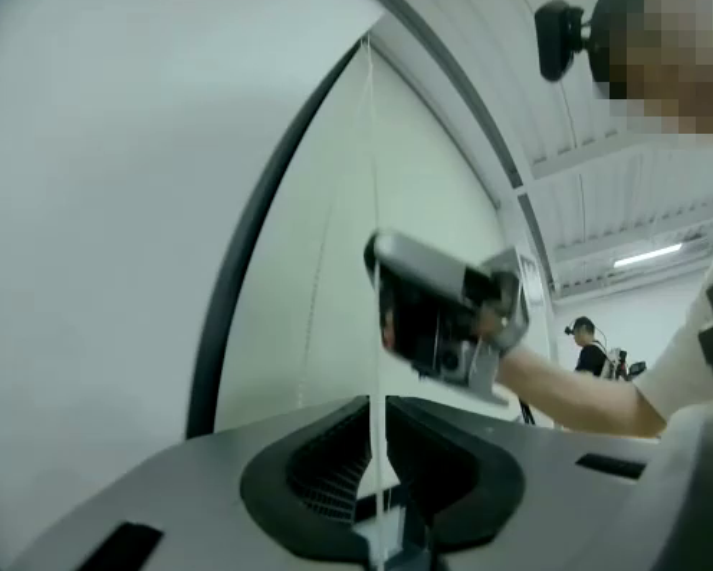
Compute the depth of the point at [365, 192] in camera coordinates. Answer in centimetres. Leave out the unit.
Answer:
41.4
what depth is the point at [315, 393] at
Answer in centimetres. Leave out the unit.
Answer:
26.0
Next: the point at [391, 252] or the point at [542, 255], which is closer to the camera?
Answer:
point at [391, 252]
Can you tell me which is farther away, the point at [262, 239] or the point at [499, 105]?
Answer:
point at [499, 105]
